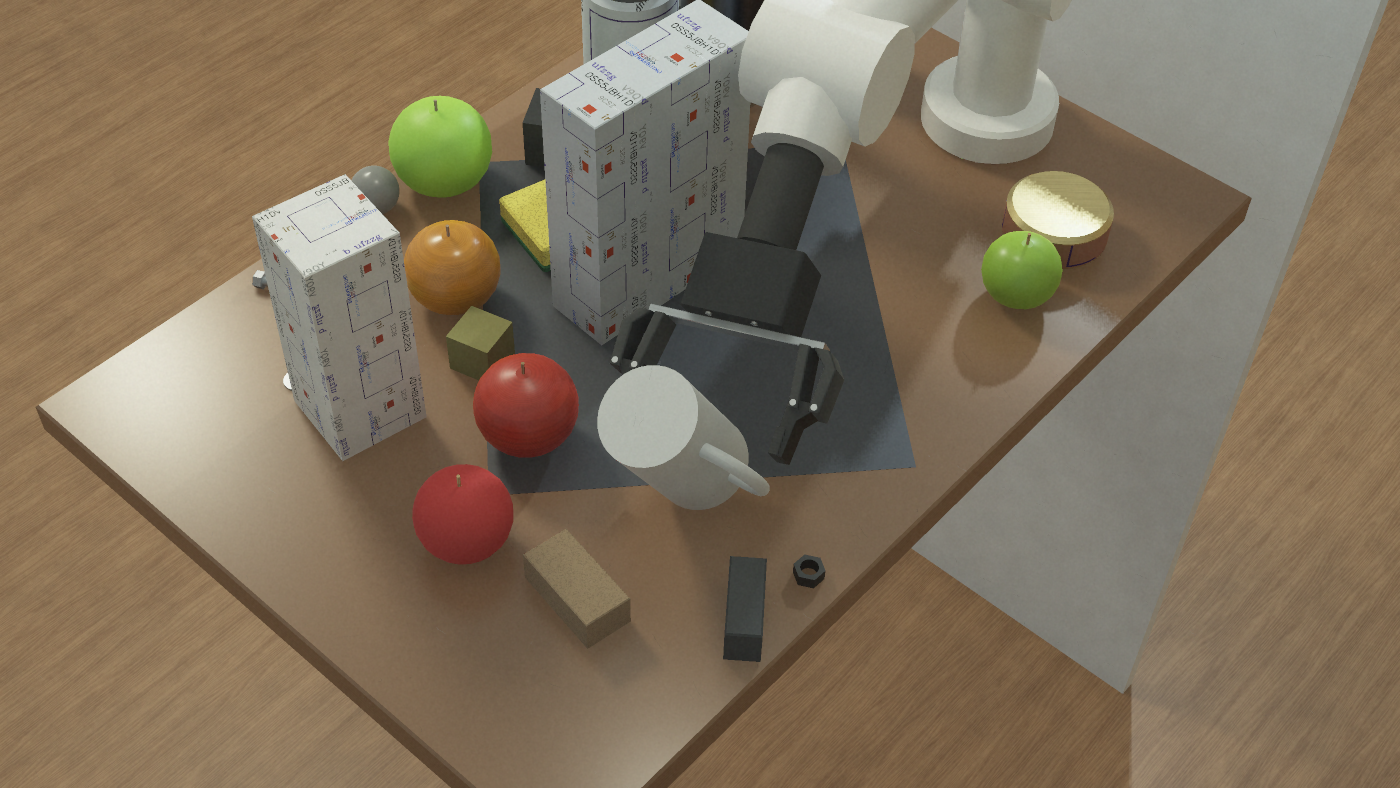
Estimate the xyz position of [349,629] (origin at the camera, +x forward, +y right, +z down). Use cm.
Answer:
(119.4, -23.3, 15.7)

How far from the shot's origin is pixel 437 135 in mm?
1414

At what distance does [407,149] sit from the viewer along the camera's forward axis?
142.0 cm

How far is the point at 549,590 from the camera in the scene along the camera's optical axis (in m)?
1.194

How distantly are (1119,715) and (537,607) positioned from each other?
1204 millimetres

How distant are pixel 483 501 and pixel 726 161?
0.331 meters

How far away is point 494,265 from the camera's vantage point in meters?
1.357

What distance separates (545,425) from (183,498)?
26.1 cm

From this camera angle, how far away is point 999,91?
1.477 meters

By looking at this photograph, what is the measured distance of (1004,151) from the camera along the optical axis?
58.89 inches

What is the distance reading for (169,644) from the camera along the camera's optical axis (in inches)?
88.45

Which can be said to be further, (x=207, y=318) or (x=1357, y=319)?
(x=1357, y=319)

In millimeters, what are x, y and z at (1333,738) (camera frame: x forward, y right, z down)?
(2192, 773, 420)

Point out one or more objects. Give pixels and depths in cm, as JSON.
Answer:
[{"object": "box", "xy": [577, 588], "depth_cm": 118.6}, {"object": "nut", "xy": [811, 564], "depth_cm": 123.1}]

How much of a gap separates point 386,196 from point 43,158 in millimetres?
1620

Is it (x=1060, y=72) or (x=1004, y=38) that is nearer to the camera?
(x=1004, y=38)

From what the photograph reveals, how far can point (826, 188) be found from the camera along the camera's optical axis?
1.487m

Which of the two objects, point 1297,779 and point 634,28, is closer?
point 634,28
